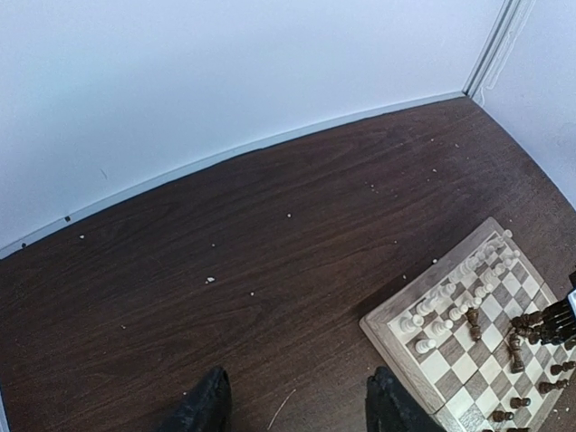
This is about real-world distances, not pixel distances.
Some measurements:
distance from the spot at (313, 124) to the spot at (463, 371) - 0.461 meters
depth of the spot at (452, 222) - 0.438 meters
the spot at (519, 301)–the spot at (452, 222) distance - 0.165 meters
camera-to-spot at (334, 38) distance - 0.414 meters
